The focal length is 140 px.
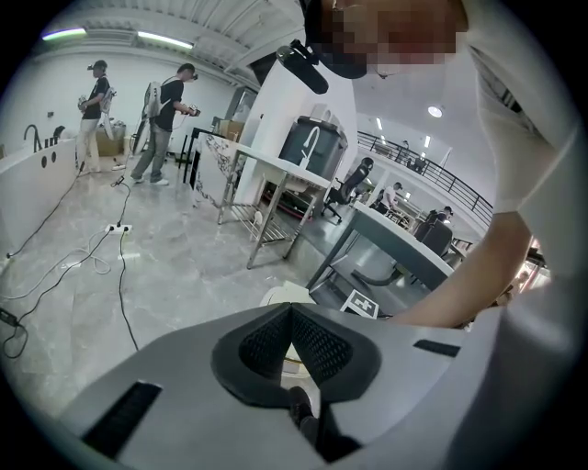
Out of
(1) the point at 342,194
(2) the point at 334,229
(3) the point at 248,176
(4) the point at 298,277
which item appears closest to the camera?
(4) the point at 298,277

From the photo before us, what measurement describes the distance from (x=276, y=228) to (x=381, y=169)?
20.969ft

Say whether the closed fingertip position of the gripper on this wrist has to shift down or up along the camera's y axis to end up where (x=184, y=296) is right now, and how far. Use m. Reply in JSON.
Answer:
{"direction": "down", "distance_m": 0.302}

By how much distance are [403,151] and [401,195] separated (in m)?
2.130

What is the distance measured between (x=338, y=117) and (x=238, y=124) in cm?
222.7

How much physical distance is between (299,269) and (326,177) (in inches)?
39.69

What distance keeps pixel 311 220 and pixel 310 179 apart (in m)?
0.899

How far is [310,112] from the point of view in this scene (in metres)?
2.210

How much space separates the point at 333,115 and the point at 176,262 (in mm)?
3539

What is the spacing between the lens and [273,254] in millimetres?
1326

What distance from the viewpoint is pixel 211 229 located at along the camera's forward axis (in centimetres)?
123.5

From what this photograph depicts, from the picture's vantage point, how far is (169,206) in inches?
47.05

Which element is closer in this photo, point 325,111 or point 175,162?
point 325,111

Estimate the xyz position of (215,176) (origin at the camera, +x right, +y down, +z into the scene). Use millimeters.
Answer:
(-844, -636, 1353)

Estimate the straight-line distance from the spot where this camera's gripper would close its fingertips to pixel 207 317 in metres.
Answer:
0.779

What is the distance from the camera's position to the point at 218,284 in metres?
0.806

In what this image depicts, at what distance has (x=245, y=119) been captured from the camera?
7.539ft

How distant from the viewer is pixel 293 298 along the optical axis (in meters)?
0.477

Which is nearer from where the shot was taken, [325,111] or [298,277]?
[298,277]

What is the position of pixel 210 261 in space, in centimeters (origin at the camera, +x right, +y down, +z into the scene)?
(-59.7, 20.1, 92.7)

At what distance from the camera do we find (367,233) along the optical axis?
521 mm

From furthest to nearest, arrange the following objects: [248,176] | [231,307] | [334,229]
1. [334,229]
2. [248,176]
3. [231,307]

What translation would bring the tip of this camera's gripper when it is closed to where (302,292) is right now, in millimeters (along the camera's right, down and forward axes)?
(35, 178, 411)

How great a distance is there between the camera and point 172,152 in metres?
2.939

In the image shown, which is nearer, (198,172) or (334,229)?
(198,172)

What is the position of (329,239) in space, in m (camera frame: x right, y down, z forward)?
(0.397, 0.054, 1.433)

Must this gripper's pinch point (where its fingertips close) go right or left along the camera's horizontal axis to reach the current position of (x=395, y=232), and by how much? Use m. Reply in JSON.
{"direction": "right", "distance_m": 0.388}
